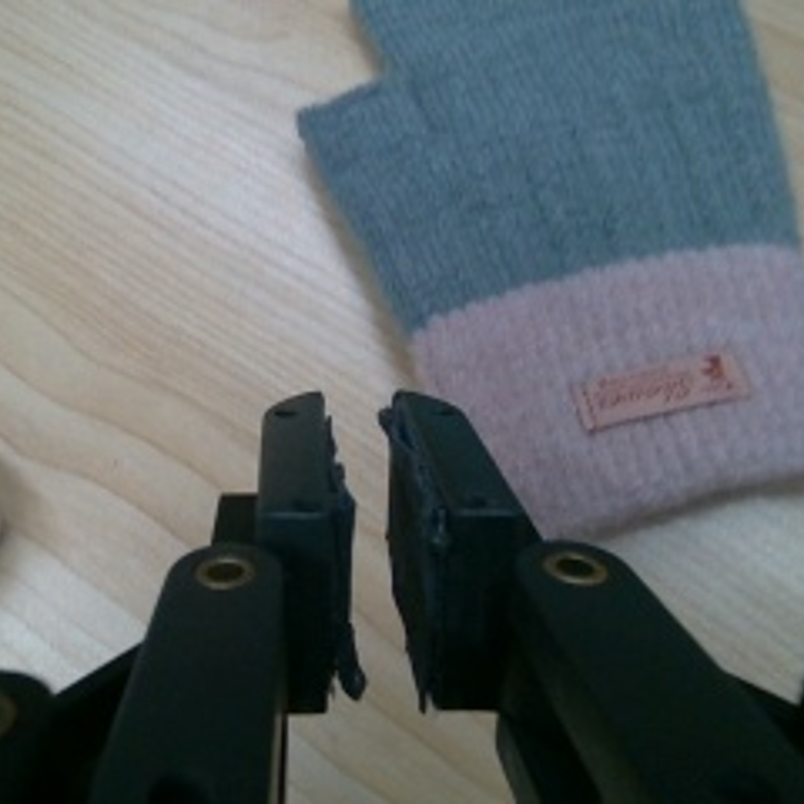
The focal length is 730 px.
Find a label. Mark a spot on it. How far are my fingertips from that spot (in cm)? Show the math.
Where the fingertips would meet: at (354, 444), depth ≈ 11.2 cm
Label: at (664, 390), depth ≈ 15.0 cm
Forward = object depth − fingertip depth = 15.0 − 11.2 = 3.8 cm
Right of the fingertips ≈ 6.7 cm
Down from the fingertips ≈ -0.9 cm
Total distance = √(forward² + right² + down²) = √(3.8² + 6.7² + (-0.9)²) = 7.8 cm
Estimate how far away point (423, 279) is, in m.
0.17
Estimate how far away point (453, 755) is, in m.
0.14
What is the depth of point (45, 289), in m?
0.18
